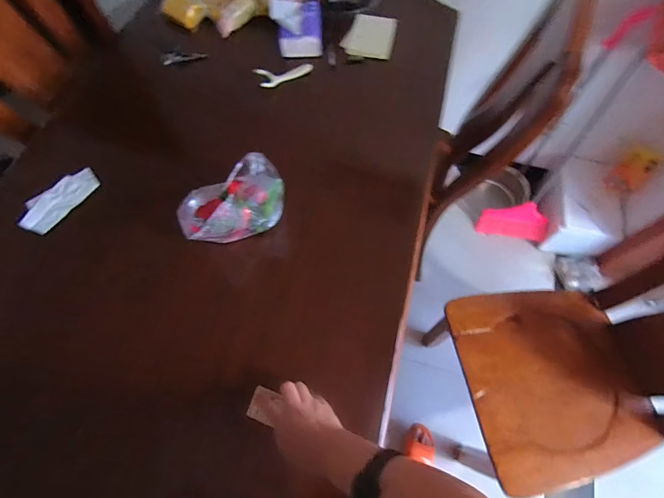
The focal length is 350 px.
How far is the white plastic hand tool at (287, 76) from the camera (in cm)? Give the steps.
Edge pixels: (253, 72), (313, 66)
Actual span parallel to the image plane ≈ 14.3 cm
Span in pixels = sqrt((313 - 253)^2 + (72 - 66)^2) = 60 px
Distance = focal length * actual span / span in pixels = 350 * 14.3 / 60 = 83.4 cm
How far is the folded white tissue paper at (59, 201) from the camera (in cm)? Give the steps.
Edge pixels: (23, 229), (92, 170)
Actual span parallel to the image plane ≈ 18.8 cm
Span in pixels = sqrt((92 - 23)^2 + (229 - 170)^2) = 91 px
Distance = focal length * actual span / span in pixels = 350 * 18.8 / 91 = 72.3 cm
